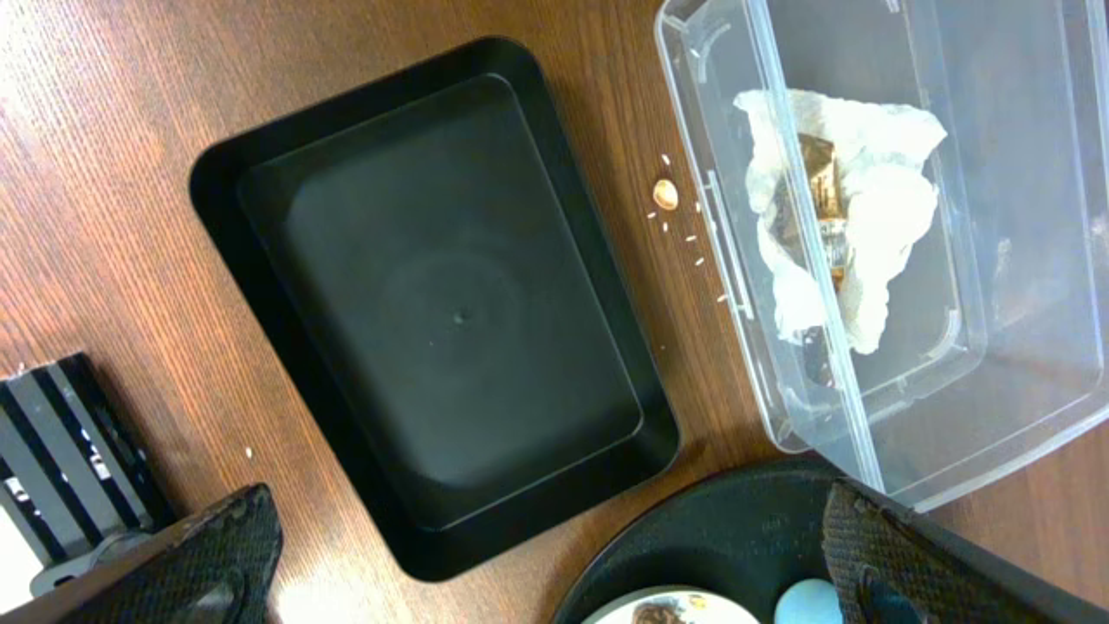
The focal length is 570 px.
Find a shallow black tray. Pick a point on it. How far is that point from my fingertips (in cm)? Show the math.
Where the fingertips would meet: at (550, 513), depth: about 9.5 cm
Shallow black tray: at (394, 208), depth: about 32.8 cm
Forward = object depth - fingertip depth = 32.8 - 9.5 = 23.3 cm
Right of the fingertips: about -9.4 cm
Down from the fingertips: about -9.5 cm
Total distance = sqrt(forward^2 + right^2 + down^2) = sqrt(23.3^2 + (-9.4)^2 + (-9.5)^2) = 26.9 cm
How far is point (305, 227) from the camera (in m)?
0.32
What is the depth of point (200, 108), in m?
0.30
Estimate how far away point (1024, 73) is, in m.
0.33
